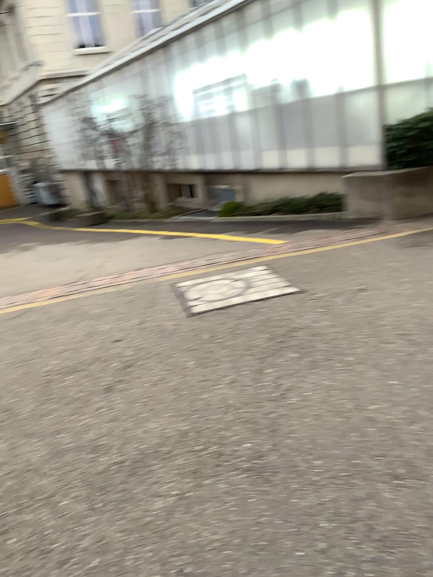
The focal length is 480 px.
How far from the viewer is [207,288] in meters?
4.97

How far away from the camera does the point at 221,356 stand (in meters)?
3.45

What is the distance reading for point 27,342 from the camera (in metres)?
4.25

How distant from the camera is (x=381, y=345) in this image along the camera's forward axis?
10.8 ft

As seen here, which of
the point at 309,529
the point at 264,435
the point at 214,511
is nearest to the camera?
the point at 309,529

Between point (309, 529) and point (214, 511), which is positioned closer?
point (309, 529)

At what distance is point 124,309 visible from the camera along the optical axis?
4.73 m

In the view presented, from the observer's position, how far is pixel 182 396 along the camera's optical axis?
298cm

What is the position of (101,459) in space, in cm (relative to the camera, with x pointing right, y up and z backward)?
(-59, -92, -247)

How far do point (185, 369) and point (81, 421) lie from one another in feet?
2.58

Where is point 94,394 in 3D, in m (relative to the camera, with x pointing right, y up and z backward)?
(-0.80, -0.75, -3.17)

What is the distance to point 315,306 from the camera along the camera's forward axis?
163 inches

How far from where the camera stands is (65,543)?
1972 millimetres

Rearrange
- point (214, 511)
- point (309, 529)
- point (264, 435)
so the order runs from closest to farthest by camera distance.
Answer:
1. point (309, 529)
2. point (214, 511)
3. point (264, 435)

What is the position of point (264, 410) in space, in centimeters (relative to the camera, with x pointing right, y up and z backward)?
(28, -73, -271)

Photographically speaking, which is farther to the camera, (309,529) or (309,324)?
(309,324)

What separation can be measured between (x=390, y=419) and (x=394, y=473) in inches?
16.2

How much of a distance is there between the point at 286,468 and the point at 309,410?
0.49m

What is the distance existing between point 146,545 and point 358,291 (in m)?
3.11

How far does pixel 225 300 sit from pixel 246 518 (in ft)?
8.89

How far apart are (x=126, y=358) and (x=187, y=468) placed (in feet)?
4.80

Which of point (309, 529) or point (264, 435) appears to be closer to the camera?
point (309, 529)

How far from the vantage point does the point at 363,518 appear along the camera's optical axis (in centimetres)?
188
